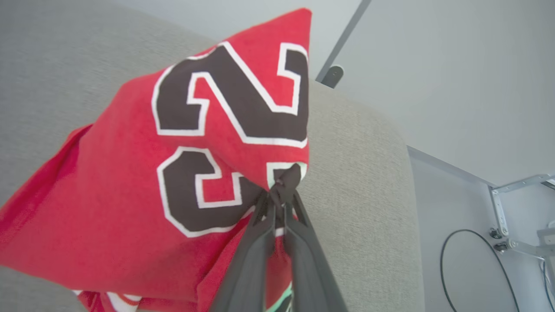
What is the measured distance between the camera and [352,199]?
27.2 cm

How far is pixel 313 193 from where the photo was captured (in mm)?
259

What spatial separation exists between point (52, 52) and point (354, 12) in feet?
1.582

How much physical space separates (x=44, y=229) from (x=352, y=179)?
0.303m

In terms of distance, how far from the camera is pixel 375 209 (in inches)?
10.65

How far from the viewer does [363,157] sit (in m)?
0.317

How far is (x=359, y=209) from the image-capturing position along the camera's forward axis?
0.876 ft

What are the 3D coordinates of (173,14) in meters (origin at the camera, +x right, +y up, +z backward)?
(-0.234, 0.316, -0.480)

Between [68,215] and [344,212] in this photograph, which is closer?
[68,215]

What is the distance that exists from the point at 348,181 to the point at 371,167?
0.049 m

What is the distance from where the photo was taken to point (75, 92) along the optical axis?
21.4 centimetres

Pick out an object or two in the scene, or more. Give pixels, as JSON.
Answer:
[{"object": "black cable", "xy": [442, 261]}, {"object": "jersey", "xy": [181, 173]}]

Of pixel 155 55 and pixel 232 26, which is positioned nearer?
pixel 155 55

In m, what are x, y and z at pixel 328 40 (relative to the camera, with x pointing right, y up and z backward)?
(0.114, 0.254, -0.482)

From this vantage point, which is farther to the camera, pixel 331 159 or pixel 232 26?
pixel 232 26

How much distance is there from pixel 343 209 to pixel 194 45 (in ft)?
0.994

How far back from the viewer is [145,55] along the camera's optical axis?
0.267m

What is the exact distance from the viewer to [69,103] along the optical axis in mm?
207
